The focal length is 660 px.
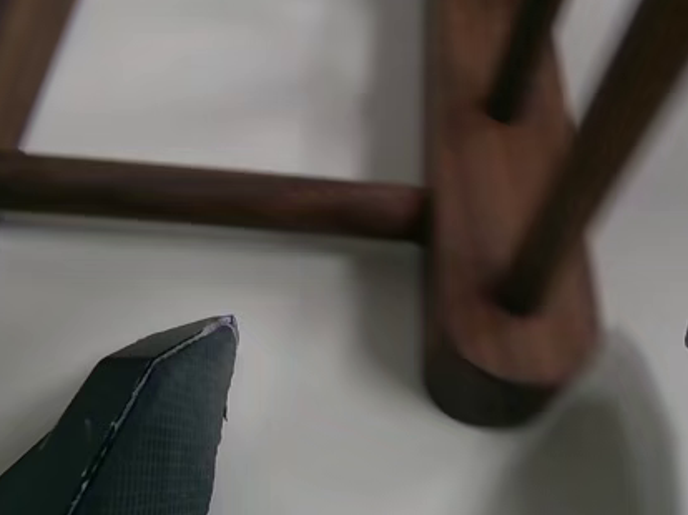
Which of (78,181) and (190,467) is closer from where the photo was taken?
(190,467)

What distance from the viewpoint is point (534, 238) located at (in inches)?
3.39

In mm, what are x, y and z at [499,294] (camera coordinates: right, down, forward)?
(23, 5, 94)

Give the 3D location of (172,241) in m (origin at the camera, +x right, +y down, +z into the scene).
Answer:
(-0.030, -0.003, 0.120)

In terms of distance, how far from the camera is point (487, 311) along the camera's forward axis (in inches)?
3.66

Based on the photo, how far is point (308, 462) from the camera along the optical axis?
0.10m

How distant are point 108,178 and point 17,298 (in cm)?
2.5

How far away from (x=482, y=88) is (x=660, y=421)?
0.07m

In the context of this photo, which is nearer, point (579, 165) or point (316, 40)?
point (579, 165)

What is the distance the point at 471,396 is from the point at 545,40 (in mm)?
62

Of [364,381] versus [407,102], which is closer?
[364,381]

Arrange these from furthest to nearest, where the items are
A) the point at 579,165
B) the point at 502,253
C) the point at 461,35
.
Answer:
1. the point at 461,35
2. the point at 502,253
3. the point at 579,165

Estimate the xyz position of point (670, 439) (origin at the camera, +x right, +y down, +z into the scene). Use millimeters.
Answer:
(54, 30, 103)

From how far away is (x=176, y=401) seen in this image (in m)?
0.08

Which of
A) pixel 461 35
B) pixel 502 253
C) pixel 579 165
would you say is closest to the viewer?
pixel 579 165

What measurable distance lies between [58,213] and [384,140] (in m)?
0.06

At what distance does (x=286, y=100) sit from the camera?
14.3cm

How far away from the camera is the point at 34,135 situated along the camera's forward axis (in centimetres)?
13.6

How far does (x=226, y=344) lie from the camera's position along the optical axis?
0.303 feet

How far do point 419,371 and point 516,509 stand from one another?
0.088 ft

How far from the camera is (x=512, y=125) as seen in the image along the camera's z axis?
4.57 inches

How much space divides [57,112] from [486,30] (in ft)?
0.29

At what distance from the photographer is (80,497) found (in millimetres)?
60
